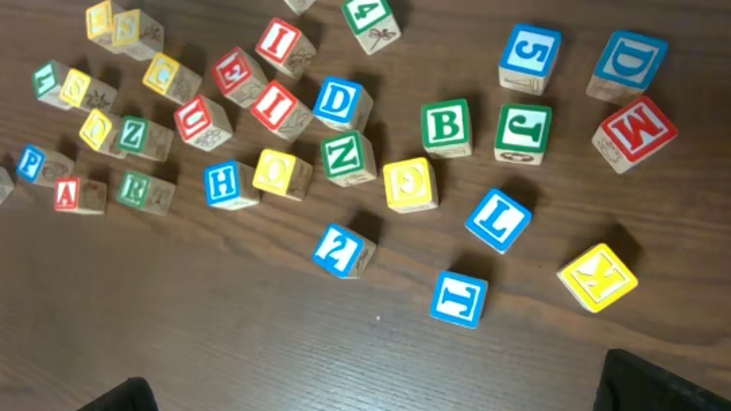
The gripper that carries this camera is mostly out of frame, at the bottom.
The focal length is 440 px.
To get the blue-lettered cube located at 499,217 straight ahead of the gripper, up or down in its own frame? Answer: down
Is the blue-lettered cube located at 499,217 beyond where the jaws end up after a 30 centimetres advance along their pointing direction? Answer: no
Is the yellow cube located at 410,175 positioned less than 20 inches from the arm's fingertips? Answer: yes
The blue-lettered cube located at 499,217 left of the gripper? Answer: no
